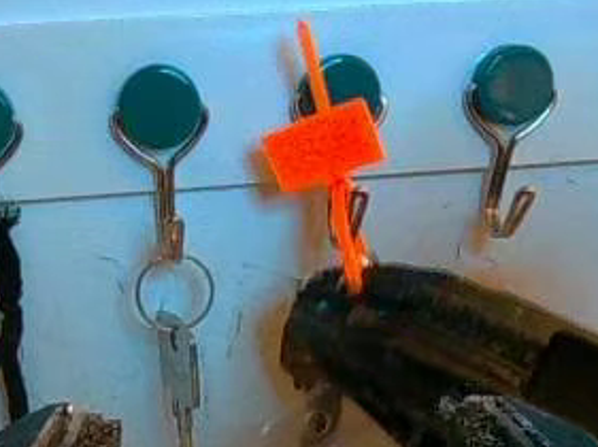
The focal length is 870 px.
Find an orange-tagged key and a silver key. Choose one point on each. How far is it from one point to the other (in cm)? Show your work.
Orange-tagged key: pixel (313, 152), depth ≈ 19.2 cm
Silver key: pixel (181, 375), depth ≈ 20.7 cm
Offset in the image plane ≈ 5.8 cm
Depth offset = 20.7 − 19.2 = 1.5 cm
Straight-line distance = √(offset in the image plane² + depth offset²) = √(5.8² + 1.5²) = 6.0 cm
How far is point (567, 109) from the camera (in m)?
0.211
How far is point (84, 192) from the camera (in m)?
0.197
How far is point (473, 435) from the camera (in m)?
0.096
